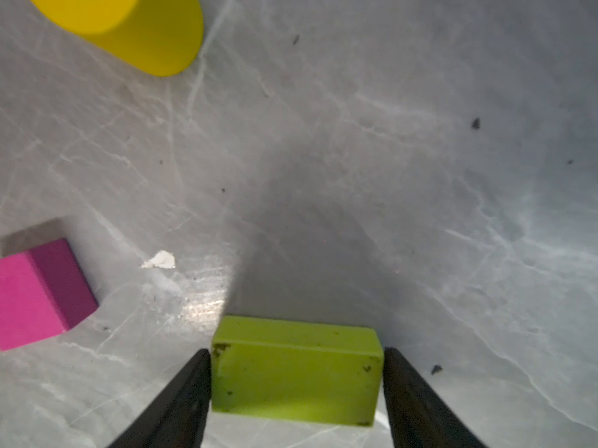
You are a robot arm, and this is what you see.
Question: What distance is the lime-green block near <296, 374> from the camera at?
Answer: About 8.9 centimeters.

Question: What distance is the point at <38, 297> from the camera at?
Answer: About 8.7 centimeters.

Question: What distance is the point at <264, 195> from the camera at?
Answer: About 9.2 centimeters.

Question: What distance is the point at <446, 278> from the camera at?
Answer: About 9.7 centimeters.

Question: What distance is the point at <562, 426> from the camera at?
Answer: About 11.0 centimeters.

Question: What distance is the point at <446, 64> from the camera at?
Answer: About 8.1 centimeters.

